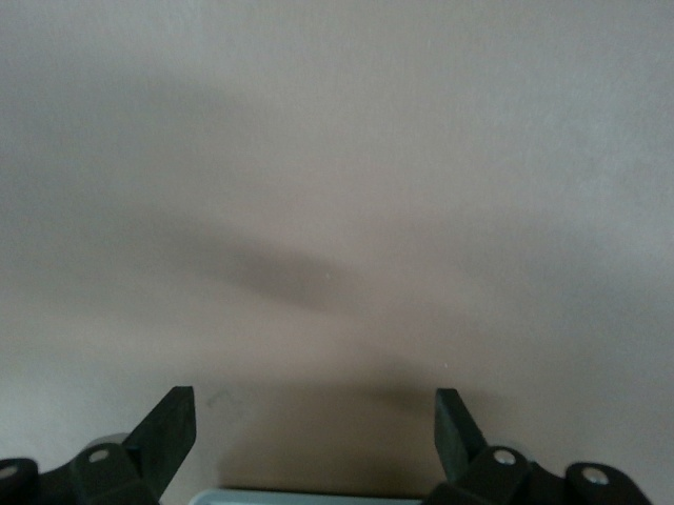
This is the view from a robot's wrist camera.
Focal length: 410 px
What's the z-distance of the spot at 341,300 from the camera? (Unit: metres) 0.251 meters
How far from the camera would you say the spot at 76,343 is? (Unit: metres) 0.271 meters
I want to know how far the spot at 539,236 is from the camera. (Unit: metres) 0.232 meters
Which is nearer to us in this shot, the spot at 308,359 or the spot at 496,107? The spot at 496,107
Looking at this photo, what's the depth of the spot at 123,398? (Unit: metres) 0.284 meters
